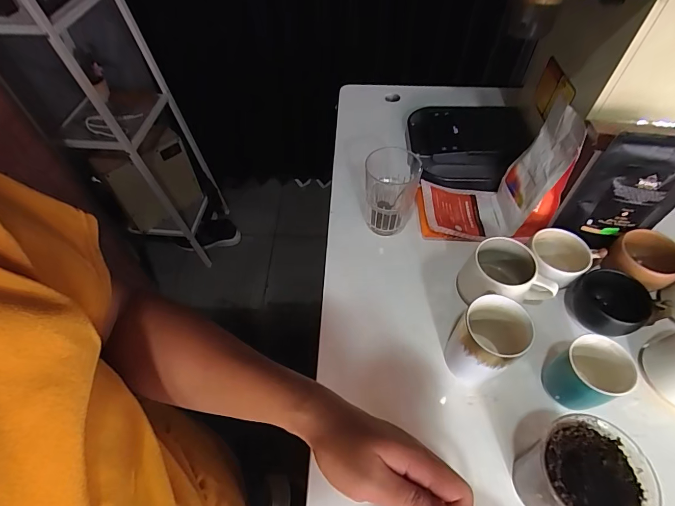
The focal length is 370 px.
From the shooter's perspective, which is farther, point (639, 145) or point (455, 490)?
point (639, 145)

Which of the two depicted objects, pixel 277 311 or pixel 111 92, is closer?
pixel 111 92

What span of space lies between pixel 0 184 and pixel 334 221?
1.440 ft

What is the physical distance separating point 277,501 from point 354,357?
34.36 inches

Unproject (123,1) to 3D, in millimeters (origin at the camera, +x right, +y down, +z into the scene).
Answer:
(-627, -734, 1085)

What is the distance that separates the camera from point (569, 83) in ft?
1.917

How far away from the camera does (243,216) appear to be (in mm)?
1899

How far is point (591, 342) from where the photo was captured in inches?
16.24

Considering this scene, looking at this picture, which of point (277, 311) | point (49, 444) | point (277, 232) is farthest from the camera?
point (277, 232)

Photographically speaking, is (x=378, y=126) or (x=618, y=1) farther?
(x=378, y=126)

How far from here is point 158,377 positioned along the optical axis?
1.071 feet

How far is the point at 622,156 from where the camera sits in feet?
1.479

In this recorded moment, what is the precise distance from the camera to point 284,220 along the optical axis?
1.849 metres

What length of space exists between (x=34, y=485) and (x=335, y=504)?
30.2 cm

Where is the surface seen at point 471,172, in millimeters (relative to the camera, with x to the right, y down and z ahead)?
(242, -146, 668)

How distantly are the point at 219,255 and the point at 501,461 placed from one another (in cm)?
151.7

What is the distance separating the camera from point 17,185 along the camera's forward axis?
0.898 feet

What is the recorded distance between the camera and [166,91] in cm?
132.2

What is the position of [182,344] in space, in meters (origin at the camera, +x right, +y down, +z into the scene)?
(-0.137, 0.080, 0.326)

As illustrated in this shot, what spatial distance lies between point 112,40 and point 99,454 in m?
1.364

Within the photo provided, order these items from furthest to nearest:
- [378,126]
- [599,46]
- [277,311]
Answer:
[277,311], [378,126], [599,46]

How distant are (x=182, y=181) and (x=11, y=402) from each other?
143.7cm

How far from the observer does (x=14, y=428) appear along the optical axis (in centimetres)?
17.2
